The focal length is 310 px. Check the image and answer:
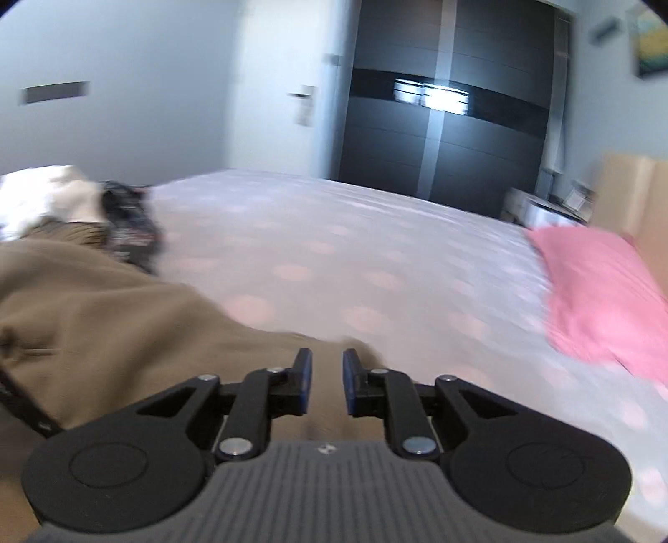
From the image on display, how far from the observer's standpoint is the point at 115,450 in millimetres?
46

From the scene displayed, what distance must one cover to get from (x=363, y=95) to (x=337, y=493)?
2499mm

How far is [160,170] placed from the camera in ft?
6.30

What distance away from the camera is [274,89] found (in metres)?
2.17

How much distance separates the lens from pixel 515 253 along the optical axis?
0.89m

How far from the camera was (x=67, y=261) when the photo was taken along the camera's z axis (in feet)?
1.08

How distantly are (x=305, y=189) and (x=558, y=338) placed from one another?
105.8 centimetres

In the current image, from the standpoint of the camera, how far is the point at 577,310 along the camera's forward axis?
1.622 feet

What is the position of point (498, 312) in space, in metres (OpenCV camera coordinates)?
(0.319, 0.058, 0.535)

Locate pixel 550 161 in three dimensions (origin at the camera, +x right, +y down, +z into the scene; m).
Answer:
(1.587, -0.862, 1.732)

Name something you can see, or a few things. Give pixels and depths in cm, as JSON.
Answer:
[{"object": "spotted bedspread", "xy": [375, 259], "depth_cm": 67.8}]

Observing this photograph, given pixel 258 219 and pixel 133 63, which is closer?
pixel 258 219

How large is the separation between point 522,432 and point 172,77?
8.005 ft

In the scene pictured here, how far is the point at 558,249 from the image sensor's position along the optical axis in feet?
2.53

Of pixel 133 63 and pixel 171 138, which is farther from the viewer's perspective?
pixel 171 138

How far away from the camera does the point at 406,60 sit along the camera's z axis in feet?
6.04

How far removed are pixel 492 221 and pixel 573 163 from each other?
106.4cm

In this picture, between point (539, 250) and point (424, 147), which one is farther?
point (424, 147)
